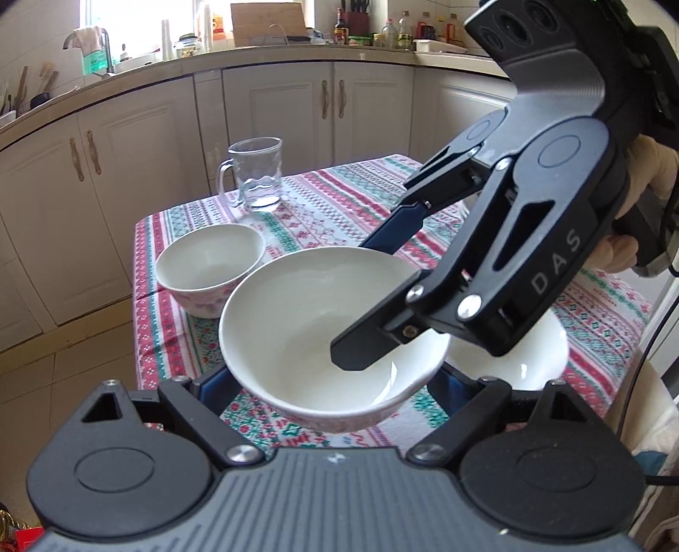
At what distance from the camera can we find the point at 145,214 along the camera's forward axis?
0.865m

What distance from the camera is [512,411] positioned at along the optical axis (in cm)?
8.2

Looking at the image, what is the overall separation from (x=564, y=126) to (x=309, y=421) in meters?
0.136

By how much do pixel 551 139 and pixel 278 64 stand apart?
3.311 ft

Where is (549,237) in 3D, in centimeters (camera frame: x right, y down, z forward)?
(4.9, -1.1, 6.0)

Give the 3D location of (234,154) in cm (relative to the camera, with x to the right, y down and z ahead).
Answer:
(-14.1, -18.1, 39.4)

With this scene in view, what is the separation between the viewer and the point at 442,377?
0.395 feet

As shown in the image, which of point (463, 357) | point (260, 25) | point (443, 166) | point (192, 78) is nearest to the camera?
point (443, 166)

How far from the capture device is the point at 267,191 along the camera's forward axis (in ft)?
1.453

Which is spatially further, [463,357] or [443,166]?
[463,357]

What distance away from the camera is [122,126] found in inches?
26.39

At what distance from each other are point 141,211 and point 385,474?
1053 millimetres

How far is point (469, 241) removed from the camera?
0.284ft

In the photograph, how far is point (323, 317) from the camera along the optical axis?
0.603 ft

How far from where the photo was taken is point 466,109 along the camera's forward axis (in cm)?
92.1

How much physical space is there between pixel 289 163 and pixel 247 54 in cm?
42.3

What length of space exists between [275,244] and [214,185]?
27.84 inches

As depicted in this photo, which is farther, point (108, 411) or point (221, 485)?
point (108, 411)

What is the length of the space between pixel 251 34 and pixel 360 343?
145.9 cm

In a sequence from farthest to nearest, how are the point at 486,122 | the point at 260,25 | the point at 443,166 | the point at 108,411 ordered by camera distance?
the point at 260,25
the point at 443,166
the point at 486,122
the point at 108,411

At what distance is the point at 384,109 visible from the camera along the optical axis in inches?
42.92

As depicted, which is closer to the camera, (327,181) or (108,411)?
(108,411)

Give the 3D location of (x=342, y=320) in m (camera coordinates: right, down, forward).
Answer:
(0.004, 0.020, 0.183)
